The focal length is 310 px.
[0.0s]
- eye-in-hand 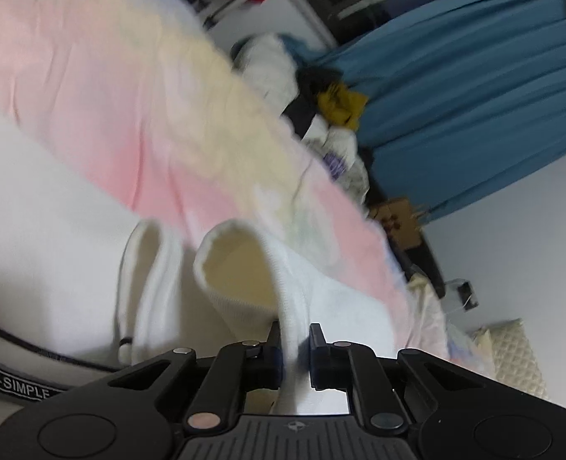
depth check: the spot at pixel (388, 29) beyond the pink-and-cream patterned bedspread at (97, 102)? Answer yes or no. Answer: Yes
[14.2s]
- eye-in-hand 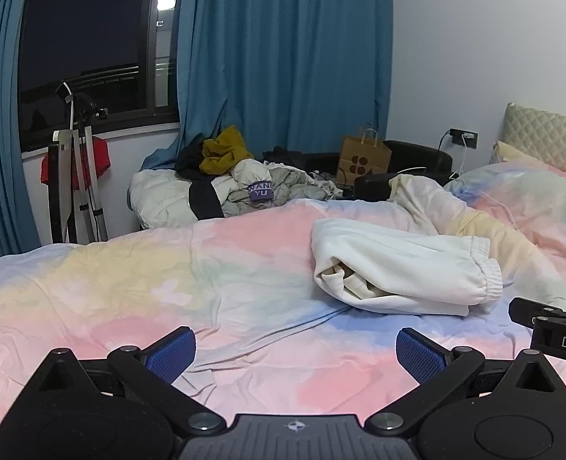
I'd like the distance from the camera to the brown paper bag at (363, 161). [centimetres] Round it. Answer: Approx. 191cm
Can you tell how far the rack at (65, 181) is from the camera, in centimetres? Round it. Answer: Approx. 97cm
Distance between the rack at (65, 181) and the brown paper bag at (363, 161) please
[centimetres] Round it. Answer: Approx. 164cm
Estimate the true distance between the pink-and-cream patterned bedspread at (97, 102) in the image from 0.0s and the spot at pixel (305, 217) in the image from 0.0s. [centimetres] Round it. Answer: Approx. 35cm
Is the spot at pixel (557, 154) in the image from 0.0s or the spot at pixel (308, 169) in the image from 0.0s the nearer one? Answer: The spot at pixel (308, 169) in the image from 0.0s
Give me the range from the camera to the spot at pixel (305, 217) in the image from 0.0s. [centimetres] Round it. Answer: Approx. 48cm
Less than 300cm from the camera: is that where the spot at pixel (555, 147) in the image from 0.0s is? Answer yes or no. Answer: Yes
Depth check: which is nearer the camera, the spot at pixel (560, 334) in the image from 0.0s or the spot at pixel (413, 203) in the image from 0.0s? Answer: The spot at pixel (560, 334) in the image from 0.0s
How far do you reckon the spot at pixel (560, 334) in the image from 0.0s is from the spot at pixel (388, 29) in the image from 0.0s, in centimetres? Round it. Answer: Approx. 181cm
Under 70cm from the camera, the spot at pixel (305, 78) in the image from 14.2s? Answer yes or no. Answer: No
